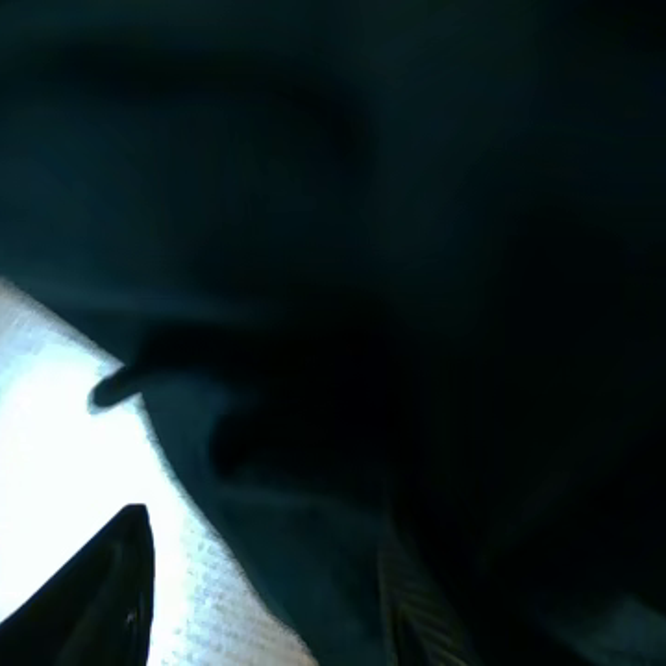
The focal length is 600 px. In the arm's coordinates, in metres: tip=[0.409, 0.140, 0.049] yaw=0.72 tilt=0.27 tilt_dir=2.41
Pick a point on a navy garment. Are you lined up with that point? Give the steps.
Navy garment: at (546, 176)
Going straight down, the gripper lands at: (269, 457)
Gap right in the picture ≈ 0.055 m
Gap up in the picture ≈ 0.062 m
Picture right, in the arm's axes = (cos(yaw), sin(yaw)) = (cos(0.72), sin(0.72)) = (0.752, 0.659)
Picture up, in the arm's axes = (-sin(yaw), cos(yaw)) = (-0.659, 0.752)
Move = gap right × picture right + gap up × picture up = 0.055 × (0.752, 0.659) + 0.062 × (-0.659, 0.752) = (0.001, 0.083) m
Goal = tip + move = (0.409, 0.140) + (0.001, 0.083) = (0.410, 0.223) m
Distance to move = √(0.001² + 0.083²) = 0.083 m
Lined up (within 0.02 m)? 0.083 ≥ 0.02, so no
